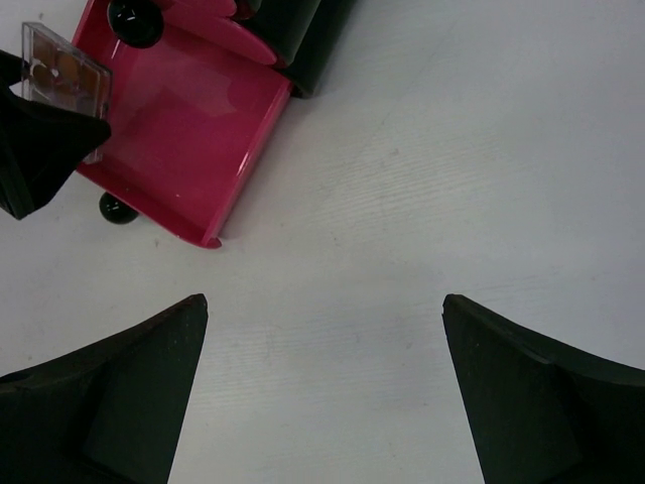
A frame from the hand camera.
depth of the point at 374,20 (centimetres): 30.3
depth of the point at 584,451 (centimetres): 6.9
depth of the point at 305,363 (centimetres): 31.8
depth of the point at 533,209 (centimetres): 28.7
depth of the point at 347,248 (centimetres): 31.1
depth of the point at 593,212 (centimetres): 28.0
